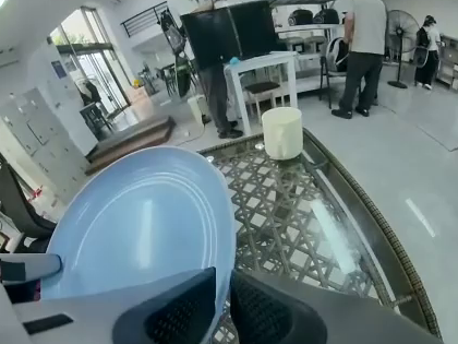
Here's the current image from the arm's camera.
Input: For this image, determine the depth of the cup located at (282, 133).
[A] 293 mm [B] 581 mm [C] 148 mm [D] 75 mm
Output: [A] 293 mm
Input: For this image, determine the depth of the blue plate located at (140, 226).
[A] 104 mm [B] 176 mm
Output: [B] 176 mm
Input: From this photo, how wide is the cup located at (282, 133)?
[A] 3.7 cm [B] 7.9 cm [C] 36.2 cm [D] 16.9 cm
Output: [B] 7.9 cm
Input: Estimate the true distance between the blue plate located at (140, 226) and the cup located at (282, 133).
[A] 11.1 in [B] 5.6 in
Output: [A] 11.1 in
